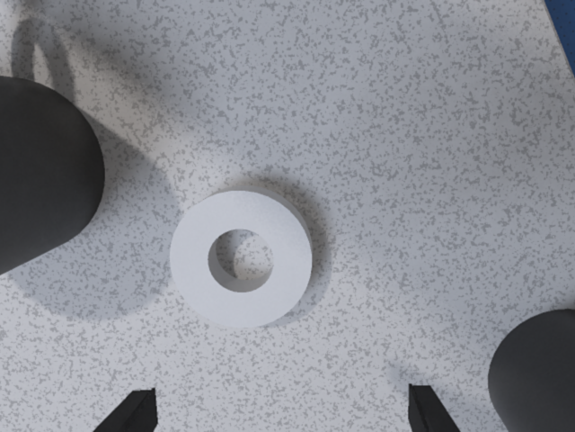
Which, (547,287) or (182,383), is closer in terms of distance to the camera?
(547,287)

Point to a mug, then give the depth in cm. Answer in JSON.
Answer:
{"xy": [14, 164], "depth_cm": 18.0}

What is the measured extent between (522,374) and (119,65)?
245 mm

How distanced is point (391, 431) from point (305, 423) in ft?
0.159

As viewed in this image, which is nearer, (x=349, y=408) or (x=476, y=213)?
(x=476, y=213)

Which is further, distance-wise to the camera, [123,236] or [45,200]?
[123,236]

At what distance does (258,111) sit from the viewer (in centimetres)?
24.2

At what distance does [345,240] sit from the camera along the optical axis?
0.826 ft

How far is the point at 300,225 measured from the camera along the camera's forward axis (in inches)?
9.14

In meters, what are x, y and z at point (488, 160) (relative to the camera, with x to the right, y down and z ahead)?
(0.101, -0.028, 0.239)

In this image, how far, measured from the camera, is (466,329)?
257 millimetres

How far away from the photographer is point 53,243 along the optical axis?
230 mm

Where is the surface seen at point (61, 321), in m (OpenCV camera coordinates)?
(-0.122, 0.057, 0.270)

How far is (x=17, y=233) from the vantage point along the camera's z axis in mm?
186

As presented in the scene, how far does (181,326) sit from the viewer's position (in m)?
0.266

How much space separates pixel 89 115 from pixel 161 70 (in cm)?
4.3

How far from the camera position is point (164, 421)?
0.914 feet

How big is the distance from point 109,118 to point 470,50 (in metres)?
0.180
